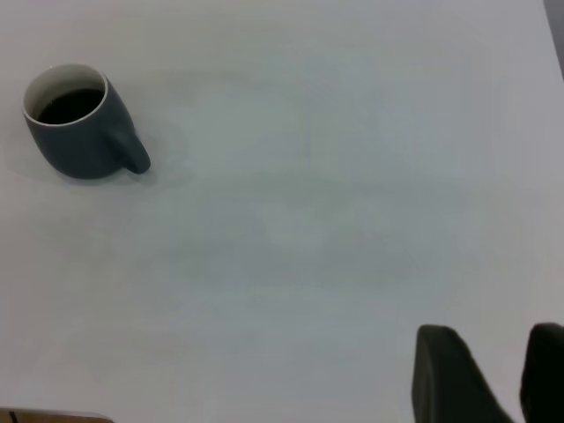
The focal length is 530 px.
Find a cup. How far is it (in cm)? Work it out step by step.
Position in the image: (77, 145)
Opposite edges: (53, 68), (105, 176)
Apparent span = sqrt((105 - 53)^2 + (176 - 68)^2) = 120 px
True span: about 11.5 cm
Depth = focal length * true span / apparent span = 530 * 11.5 / 120 = 50.8 cm
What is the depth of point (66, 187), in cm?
55.8
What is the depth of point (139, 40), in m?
0.66
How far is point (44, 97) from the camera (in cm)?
53.2
